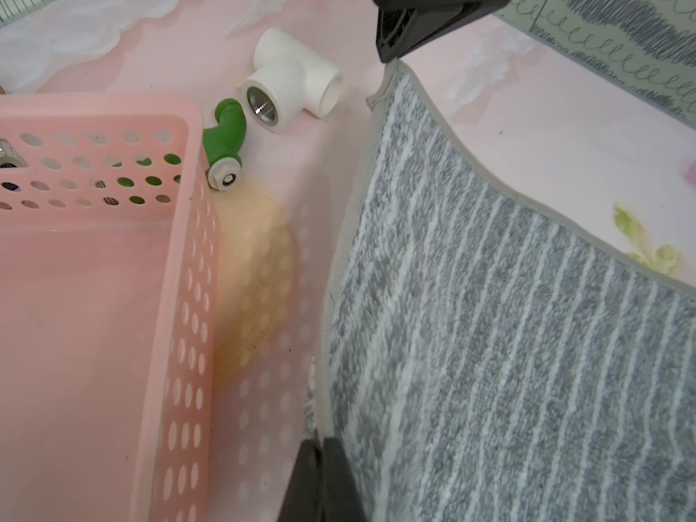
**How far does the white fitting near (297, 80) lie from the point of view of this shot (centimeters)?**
It's about 23.9 cm away.

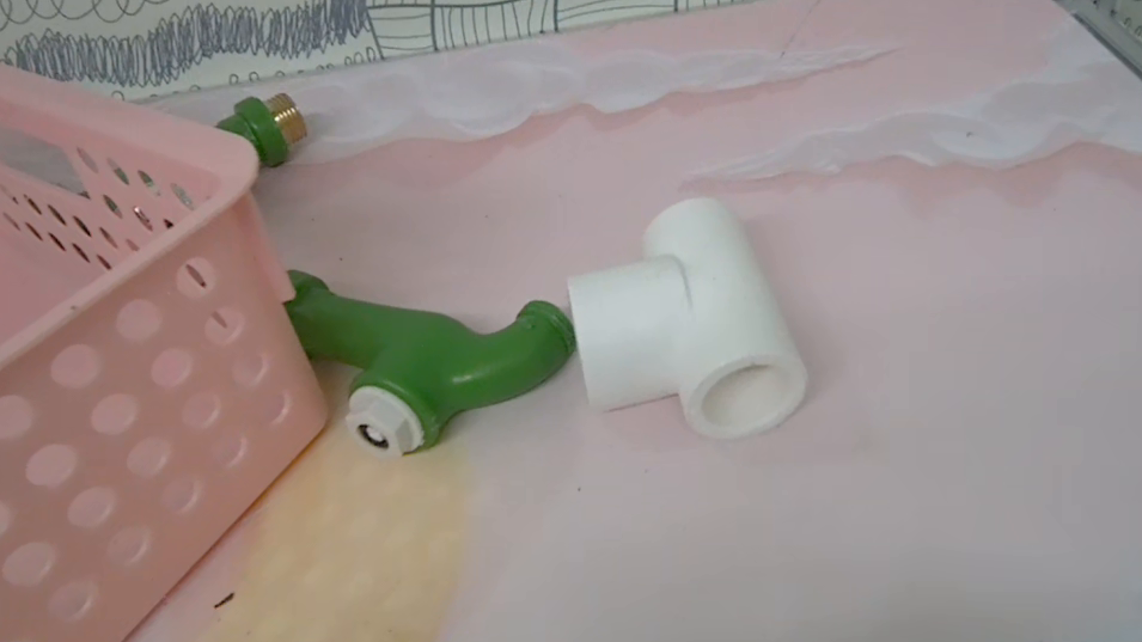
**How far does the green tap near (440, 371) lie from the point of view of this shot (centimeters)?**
It's about 23.4 cm away.

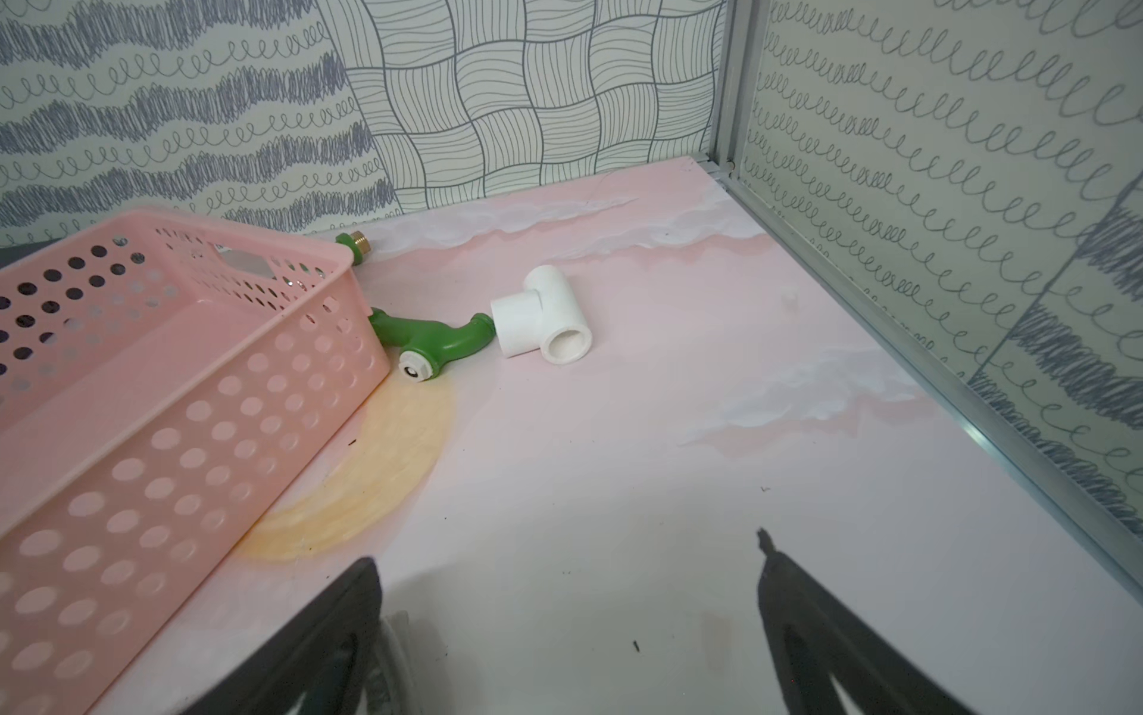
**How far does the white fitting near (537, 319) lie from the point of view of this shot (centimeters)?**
It's about 26.3 cm away.

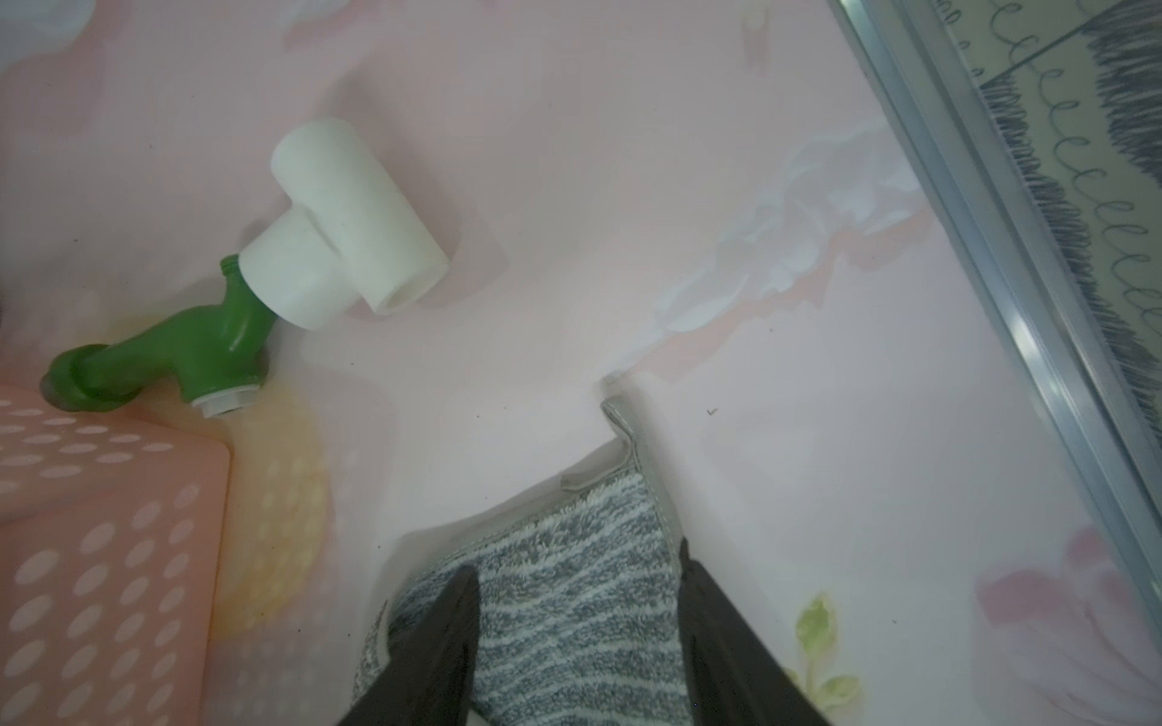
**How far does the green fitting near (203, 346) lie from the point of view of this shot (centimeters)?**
It's about 16.7 cm away.

